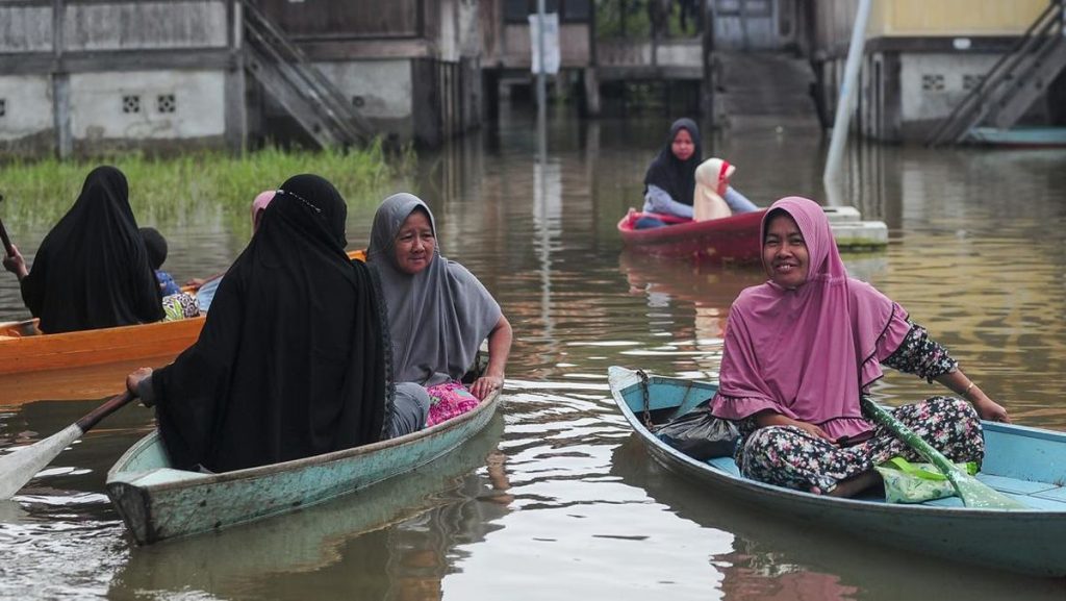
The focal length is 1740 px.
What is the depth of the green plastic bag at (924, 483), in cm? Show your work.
Opposite edges: (876, 467), (972, 473)
Physical size ≈ 34.4 cm
Size in pixels = sqrt((972 - 876)^2 + (473 - 467)^2) = 96 px
Distance from the camera = focal length * physical size / size in pixels = 1740 * 34.4 / 96 = 623.5 cm
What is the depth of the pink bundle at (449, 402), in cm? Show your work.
Opposite edges: (426, 422), (479, 400)
Physical size ≈ 25.9 cm
Size in pixels = sqrt((479 - 426)^2 + (422 - 400)^2) = 57 px
Distance from the camera = focal length * physical size / size in pixels = 1740 * 25.9 / 57 = 790.6 cm
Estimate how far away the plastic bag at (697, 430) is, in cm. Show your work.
Opposite edges: (655, 432), (740, 437)
Physical size ≈ 35.4 cm
Size in pixels = sqrt((740 - 655)^2 + (437 - 432)^2) = 85 px
Distance from the camera = focal length * physical size / size in pixels = 1740 * 35.4 / 85 = 724.7 cm
